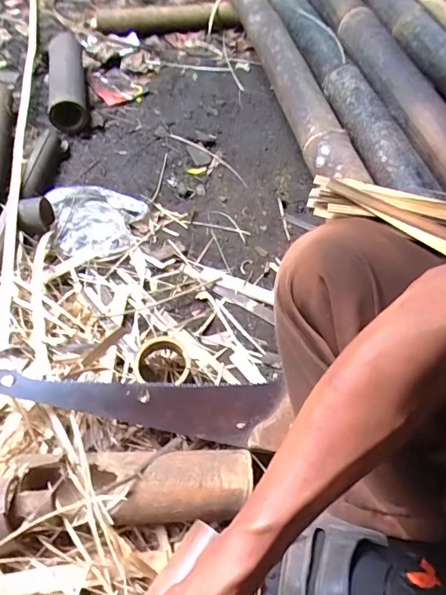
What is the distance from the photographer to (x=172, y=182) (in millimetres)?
973

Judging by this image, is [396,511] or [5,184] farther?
[5,184]

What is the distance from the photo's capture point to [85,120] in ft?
3.393

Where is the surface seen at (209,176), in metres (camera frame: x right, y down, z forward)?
(-0.029, -0.261, 0.976)

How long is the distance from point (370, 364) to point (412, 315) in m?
0.040

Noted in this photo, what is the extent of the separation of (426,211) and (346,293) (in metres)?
0.411

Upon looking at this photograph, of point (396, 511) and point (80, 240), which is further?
point (80, 240)

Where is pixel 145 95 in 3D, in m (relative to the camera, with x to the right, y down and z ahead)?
(-0.202, -0.524, 1.173)

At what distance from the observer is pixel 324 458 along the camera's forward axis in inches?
10.81

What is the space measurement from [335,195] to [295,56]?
50.5 cm

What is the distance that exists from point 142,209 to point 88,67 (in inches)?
22.72

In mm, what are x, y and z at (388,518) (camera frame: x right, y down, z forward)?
(155, 206, 422)

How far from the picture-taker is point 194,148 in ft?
3.348

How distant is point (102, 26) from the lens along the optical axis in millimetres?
1311

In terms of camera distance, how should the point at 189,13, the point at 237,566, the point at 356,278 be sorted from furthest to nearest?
the point at 189,13 > the point at 356,278 > the point at 237,566

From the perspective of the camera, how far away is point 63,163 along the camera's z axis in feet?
3.294

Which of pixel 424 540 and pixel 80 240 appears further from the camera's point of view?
pixel 80 240

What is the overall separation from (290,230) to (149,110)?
51.9 centimetres

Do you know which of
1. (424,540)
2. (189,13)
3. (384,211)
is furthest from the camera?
(189,13)

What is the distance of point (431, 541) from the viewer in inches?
16.37

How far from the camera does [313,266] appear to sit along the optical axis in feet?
1.138

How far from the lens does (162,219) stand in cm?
90.6

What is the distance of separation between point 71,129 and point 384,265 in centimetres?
91.0
